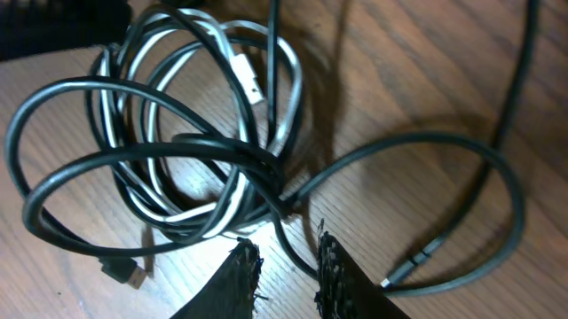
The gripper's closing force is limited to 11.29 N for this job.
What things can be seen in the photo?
Dark looped cables, a wood-like surface, dark gripper parts

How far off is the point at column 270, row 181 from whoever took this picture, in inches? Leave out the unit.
4.9

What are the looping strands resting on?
The looping strands are resting on a brown, wood-like surface.

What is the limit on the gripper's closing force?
11.29 N

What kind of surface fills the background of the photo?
It is a brown surface with a wood-like grain.

